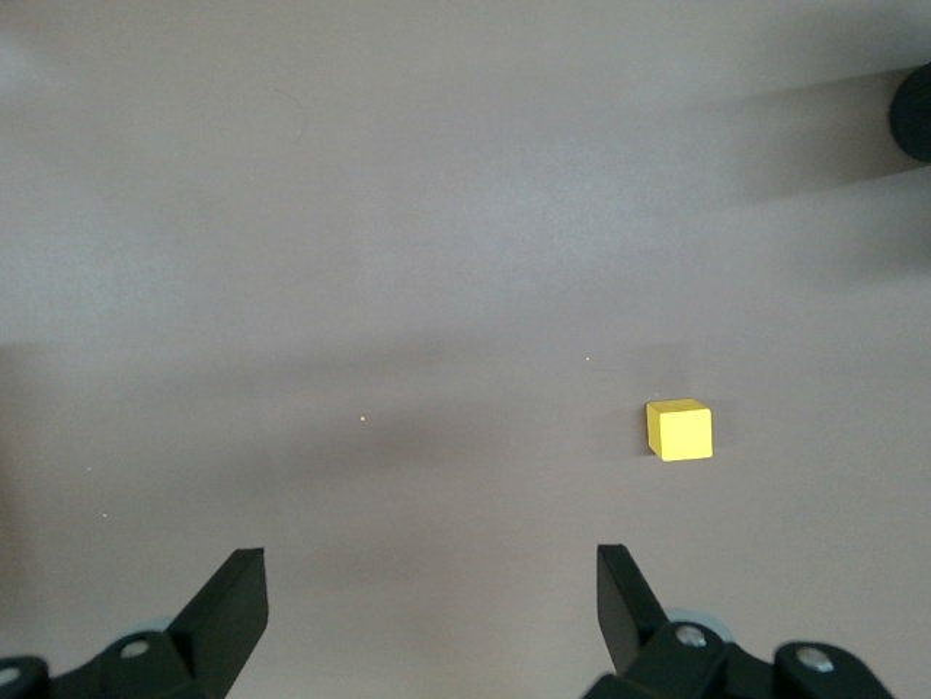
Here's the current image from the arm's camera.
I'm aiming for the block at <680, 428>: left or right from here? Right, judging by the image.
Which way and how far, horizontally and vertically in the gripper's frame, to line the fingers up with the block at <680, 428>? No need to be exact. Shift 0.22 meters right and 0.06 meters down.
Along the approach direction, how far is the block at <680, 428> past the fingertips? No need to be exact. Around 0.38 meters forward.
